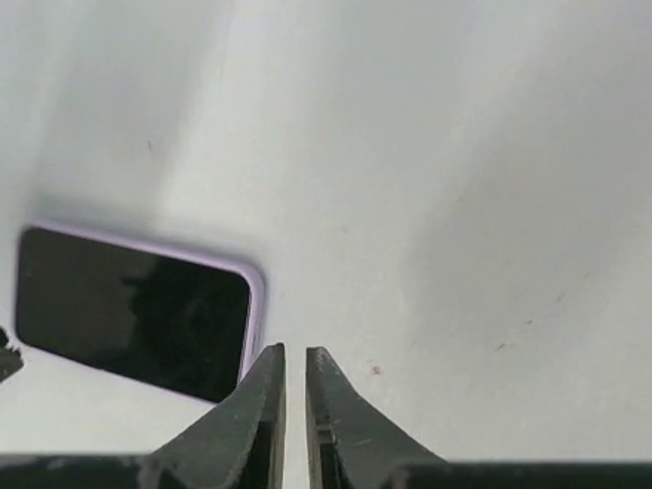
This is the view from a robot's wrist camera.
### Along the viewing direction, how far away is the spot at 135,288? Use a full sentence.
The camera sees the spot at 135,288 at a depth of 29.8 cm.

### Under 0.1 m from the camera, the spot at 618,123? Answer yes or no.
No

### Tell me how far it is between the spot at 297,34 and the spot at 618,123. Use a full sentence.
The Euclidean distance from the spot at 297,34 to the spot at 618,123 measures 14.5 cm.

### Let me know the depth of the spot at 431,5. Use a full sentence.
The depth of the spot at 431,5 is 25.8 cm.

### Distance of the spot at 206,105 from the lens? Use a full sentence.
The camera is separated from the spot at 206,105 by 29.0 cm.

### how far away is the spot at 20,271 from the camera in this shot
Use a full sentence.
The z-distance from the camera to the spot at 20,271 is 32.2 cm.

